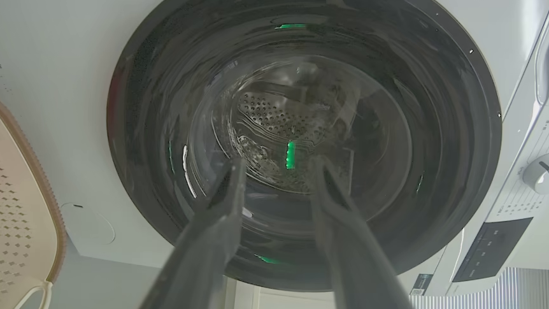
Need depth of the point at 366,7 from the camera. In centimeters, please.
about 31.0 centimeters
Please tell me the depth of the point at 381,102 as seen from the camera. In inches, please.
about 15.1 inches
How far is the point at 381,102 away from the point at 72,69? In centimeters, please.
about 41.5 centimeters
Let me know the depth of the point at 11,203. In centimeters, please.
about 44.2 centimeters
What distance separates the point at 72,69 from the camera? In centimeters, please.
about 42.9 centimeters
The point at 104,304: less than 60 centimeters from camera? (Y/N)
N
